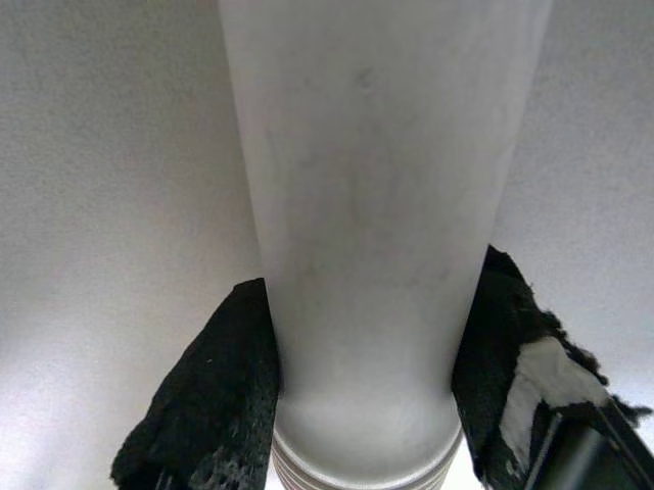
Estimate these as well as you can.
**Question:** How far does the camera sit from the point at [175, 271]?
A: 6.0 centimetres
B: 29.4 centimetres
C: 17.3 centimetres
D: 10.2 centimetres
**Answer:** D

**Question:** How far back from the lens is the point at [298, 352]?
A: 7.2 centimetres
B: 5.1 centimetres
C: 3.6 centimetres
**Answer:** A

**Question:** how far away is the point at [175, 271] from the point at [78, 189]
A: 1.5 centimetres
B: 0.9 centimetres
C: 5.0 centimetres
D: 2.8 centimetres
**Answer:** D

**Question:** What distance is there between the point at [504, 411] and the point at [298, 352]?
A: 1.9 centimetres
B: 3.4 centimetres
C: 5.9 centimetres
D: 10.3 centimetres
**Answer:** B

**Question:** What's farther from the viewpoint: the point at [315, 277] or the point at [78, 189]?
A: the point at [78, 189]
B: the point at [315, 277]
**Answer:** A

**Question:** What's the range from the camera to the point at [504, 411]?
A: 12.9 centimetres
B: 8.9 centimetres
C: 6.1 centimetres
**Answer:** C

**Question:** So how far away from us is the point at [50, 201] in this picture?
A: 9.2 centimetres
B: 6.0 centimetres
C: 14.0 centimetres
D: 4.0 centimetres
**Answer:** A

